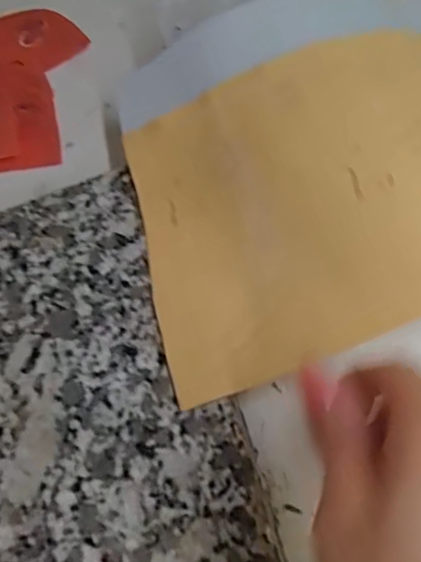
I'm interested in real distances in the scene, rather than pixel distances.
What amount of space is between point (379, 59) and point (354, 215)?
3.43 inches

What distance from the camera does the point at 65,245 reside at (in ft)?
1.044

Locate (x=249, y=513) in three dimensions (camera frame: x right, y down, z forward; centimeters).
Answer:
(1.8, 9.4, 25.9)

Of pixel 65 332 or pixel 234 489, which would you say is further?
pixel 65 332

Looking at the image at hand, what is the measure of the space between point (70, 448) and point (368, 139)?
0.201 meters

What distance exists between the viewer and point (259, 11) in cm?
30.0

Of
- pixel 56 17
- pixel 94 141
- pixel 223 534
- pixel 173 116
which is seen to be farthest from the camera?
pixel 56 17

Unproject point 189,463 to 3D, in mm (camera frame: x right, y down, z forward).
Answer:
(-8, 77, 270)

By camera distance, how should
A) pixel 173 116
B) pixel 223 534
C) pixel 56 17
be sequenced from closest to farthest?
pixel 223 534
pixel 173 116
pixel 56 17

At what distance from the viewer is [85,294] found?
1.007 ft

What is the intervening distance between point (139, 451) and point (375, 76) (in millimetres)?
212

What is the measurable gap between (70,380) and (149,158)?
11.9cm

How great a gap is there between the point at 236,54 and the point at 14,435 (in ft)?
0.793

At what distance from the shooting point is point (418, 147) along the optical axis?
26.8cm

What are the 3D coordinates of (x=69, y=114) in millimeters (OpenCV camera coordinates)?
(-98, -117, 381)

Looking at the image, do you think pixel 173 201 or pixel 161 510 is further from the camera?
pixel 173 201

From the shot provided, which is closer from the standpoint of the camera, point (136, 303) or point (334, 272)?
point (334, 272)

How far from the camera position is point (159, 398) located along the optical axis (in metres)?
0.282

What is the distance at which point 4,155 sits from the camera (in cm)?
37.6

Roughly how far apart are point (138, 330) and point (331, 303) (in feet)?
0.322

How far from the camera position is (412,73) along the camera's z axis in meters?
0.281

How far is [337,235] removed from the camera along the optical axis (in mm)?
266

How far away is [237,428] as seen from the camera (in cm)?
27.1
